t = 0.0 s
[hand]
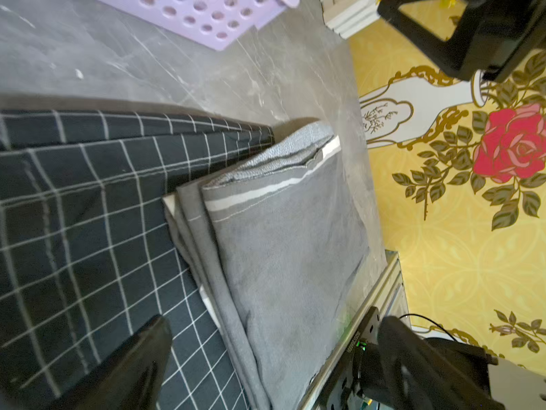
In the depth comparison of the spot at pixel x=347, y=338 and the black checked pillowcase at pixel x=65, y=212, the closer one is the black checked pillowcase at pixel x=65, y=212.
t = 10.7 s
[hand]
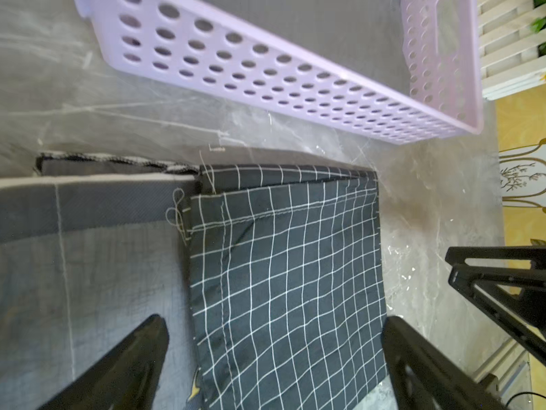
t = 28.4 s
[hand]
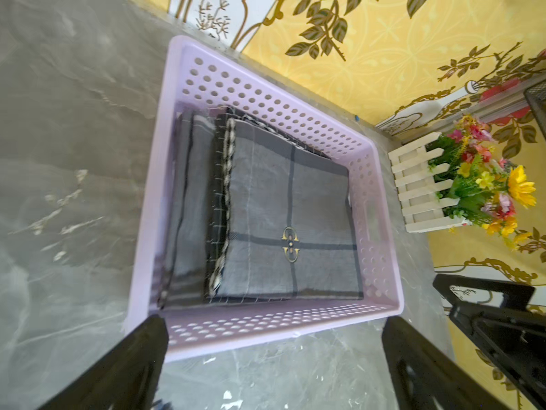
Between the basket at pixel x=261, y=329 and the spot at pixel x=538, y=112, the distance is 27.0 inches.
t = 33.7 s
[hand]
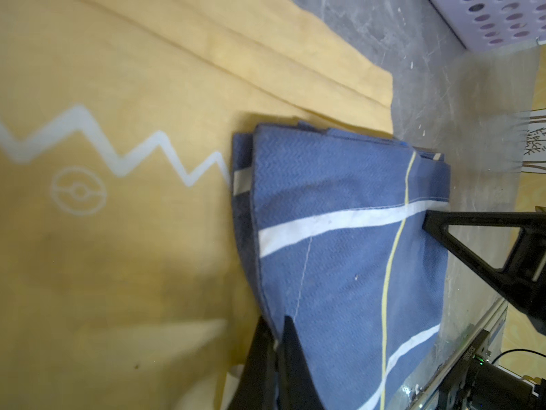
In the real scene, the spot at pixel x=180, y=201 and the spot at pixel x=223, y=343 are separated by 2.2 inches, point to point.
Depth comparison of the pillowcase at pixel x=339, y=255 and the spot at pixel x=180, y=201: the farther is the pillowcase at pixel x=339, y=255.
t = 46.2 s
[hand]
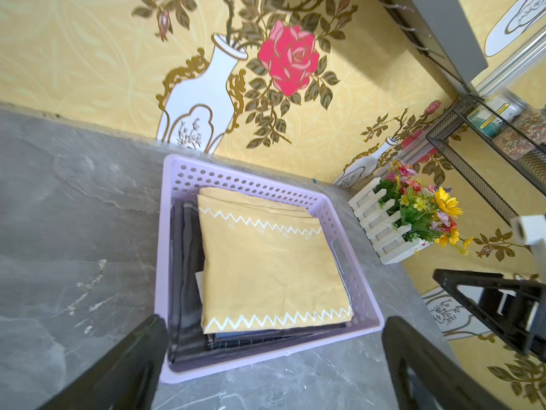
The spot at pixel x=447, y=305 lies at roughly 26.3 inches from the camera.
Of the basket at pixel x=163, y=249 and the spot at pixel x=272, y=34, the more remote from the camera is the spot at pixel x=272, y=34.
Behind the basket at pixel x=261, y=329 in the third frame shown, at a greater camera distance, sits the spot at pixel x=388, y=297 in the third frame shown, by 5.4 inches.
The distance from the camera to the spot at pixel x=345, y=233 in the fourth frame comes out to 4.4 inches.
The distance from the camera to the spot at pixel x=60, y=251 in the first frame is 3.9 inches.
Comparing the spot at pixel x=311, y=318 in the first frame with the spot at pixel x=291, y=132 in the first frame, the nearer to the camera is the spot at pixel x=311, y=318 in the first frame.
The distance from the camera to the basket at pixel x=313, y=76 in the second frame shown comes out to 5.6 inches.
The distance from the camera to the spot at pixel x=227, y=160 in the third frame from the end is 9.9 inches.
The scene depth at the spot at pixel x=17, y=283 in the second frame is 4.1 inches.
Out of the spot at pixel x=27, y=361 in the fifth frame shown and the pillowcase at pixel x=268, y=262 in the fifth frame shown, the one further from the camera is the pillowcase at pixel x=268, y=262 in the fifth frame shown.
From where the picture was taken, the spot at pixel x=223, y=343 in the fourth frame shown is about 3.5 inches away.
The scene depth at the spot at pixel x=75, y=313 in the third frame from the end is 7.3 inches.
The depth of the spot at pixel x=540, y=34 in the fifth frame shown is 21.2 inches.
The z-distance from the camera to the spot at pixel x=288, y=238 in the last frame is 15.6 inches.
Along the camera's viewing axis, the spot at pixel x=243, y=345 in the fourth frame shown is 3.8 inches out.
